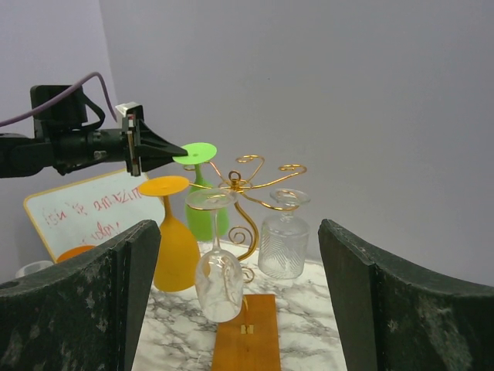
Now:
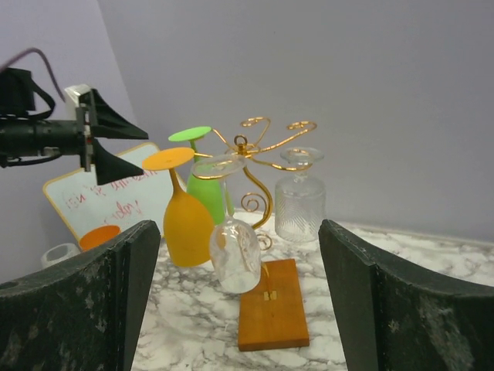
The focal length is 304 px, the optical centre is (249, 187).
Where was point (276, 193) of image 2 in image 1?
[263, 229]
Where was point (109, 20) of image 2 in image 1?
[113, 48]
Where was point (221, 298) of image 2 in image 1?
[195, 329]
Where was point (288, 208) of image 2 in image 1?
[272, 244]
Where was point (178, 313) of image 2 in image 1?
[151, 341]
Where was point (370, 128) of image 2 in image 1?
[349, 174]
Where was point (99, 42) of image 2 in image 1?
[100, 66]
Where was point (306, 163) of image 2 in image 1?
[293, 204]
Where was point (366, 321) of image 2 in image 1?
on the gripper
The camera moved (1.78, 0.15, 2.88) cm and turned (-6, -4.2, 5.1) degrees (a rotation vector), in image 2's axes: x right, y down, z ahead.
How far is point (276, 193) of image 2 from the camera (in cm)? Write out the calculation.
Match in image 1: (263, 229)
Lens distortion: small
With the camera's turn undone = (263, 229) rotated by (6, 4.2, -5.1) degrees = (287, 195)
Shift in x = 287 - 276 = 11 px
Pixels from centre = 287 - 249 = 38 px
Depth = (focal length * move right - pixels from centre * move ahead) / shift = (304 * 1.78 - 38 * 2.88) / 11 = (541.12 - 109.44) / 11 = 431.68 / 11 = 39.2 cm
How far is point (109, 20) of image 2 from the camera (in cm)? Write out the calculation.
Match in image 1: (113, 48)
Lens distortion: small
With the camera's turn undone = (113, 48) rotated by (6, 4.2, -5.1) degrees = (119, 25)
Shift in x = 119 - 109 = 10 px
Pixels from centre = 119 - 249 = -130 px
Depth = (focal length * move right - pixels from centre * move ahead) / shift = (304 * 1.78 - (-130) * 2.88) / 10 = (541.12 - (-374.4)) / 10 = 915.52 / 10 = 91.6 cm
